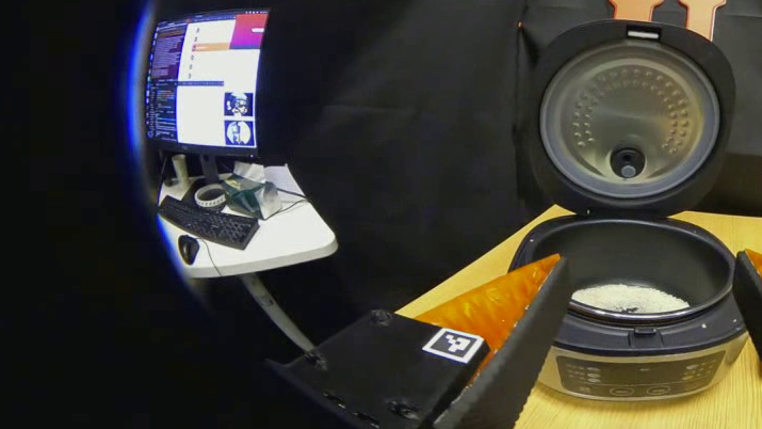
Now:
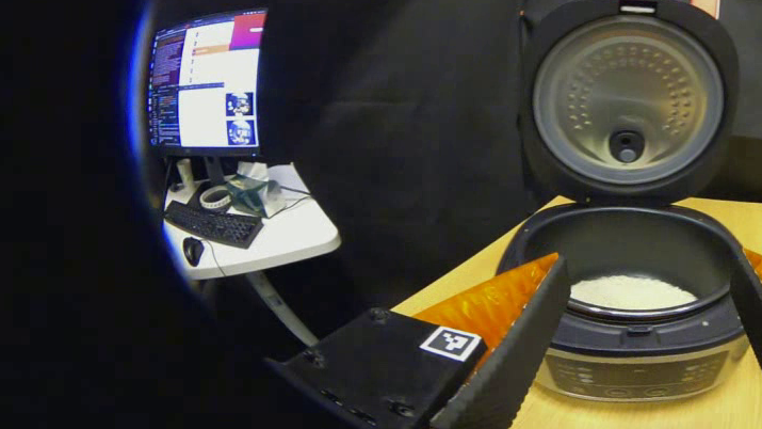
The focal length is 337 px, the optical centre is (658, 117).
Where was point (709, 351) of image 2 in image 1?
[708, 351]
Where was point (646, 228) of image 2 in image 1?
[644, 240]
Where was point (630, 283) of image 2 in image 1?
[627, 291]
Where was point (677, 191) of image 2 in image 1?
[673, 205]
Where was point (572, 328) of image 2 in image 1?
[576, 329]
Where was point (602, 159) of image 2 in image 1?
[603, 174]
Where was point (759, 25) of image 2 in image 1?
[752, 44]
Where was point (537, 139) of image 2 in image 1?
[542, 153]
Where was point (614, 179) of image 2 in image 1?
[614, 193]
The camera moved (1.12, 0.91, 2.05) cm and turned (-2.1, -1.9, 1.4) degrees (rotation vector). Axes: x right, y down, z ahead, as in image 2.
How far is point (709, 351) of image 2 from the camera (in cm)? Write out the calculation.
Match in image 1: (708, 351)
Lens distortion: too large to triangulate
Depth ≈ 15.2 cm
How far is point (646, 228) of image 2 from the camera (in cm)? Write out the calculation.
Match in image 1: (644, 240)
Lens distortion: too large to triangulate
Depth ≈ 32.4 cm
